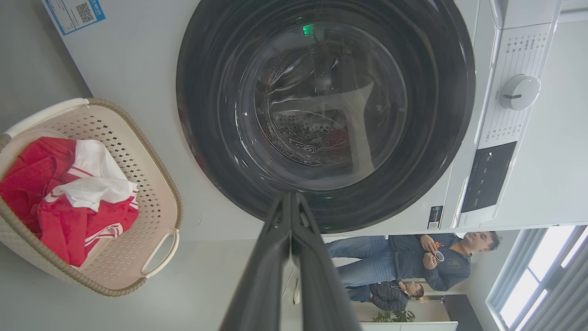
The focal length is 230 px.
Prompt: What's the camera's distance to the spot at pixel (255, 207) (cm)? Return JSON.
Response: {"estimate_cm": 41.4}

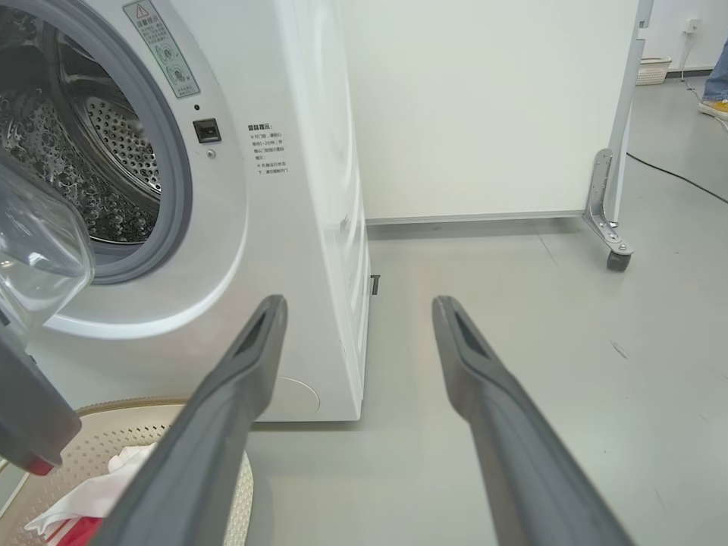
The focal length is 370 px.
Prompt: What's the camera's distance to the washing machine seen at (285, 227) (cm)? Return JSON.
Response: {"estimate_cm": 36.0}

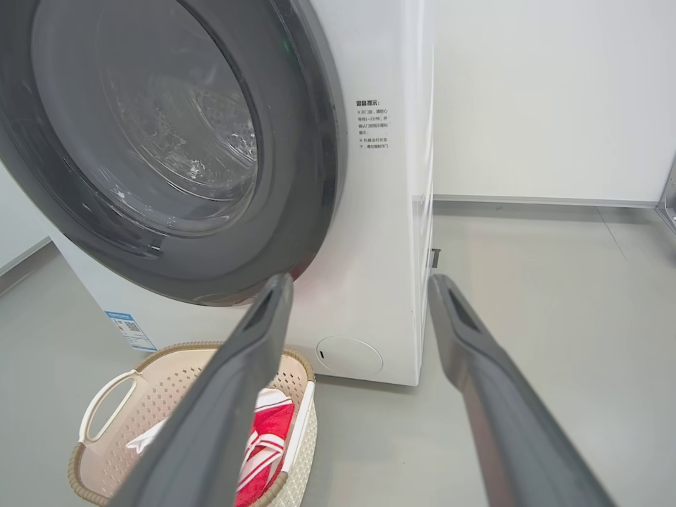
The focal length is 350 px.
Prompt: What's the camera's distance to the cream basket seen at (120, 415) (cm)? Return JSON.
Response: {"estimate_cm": 45.8}

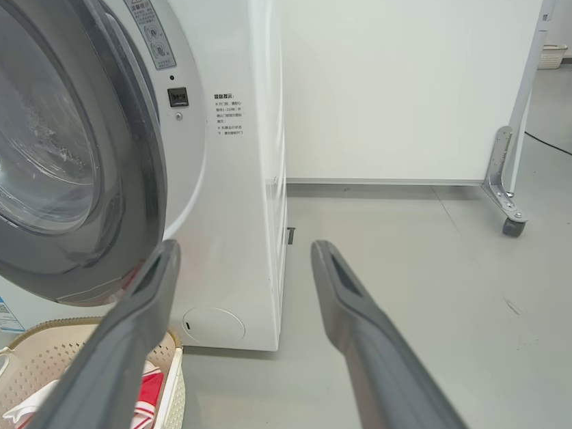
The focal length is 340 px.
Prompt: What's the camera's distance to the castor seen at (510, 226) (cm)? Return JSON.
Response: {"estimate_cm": 88.4}

